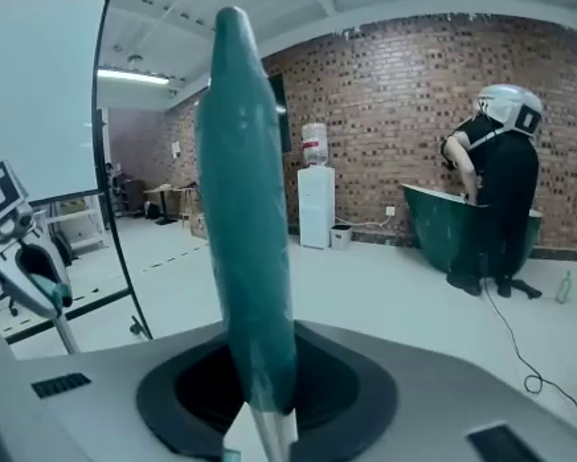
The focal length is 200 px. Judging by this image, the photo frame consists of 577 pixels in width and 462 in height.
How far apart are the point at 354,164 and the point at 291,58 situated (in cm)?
151.5

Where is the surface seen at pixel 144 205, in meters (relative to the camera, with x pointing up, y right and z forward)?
(0.598, -3.569, 4.251)

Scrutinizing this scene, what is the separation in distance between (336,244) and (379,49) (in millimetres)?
2079

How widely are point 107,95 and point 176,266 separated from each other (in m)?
3.538

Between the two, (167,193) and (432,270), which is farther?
(167,193)

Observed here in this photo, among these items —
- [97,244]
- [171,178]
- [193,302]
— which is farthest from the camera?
[171,178]

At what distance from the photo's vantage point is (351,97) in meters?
1.821

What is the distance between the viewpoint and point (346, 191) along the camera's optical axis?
7.095 ft

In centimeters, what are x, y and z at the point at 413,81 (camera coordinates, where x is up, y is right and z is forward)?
(141.0, 123.9, 148.6)

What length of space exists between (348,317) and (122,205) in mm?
5955

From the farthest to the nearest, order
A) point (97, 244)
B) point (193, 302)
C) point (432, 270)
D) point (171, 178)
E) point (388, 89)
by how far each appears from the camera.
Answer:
point (171, 178), point (97, 244), point (388, 89), point (432, 270), point (193, 302)

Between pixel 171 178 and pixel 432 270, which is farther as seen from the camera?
pixel 171 178

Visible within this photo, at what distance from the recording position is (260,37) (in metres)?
2.032

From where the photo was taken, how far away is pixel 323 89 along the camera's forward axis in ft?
6.312

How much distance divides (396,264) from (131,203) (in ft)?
18.351

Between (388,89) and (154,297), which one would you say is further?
(388,89)

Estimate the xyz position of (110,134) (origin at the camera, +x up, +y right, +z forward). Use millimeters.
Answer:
(2542, -4702, 3790)

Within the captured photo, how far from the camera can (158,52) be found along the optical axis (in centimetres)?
190.9

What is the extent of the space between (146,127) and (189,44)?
283.4 cm

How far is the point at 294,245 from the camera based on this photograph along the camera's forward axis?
222.2cm

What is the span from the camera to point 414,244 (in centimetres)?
192.2

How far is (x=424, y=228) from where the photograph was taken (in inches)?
58.08

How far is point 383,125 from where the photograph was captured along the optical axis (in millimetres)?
1770
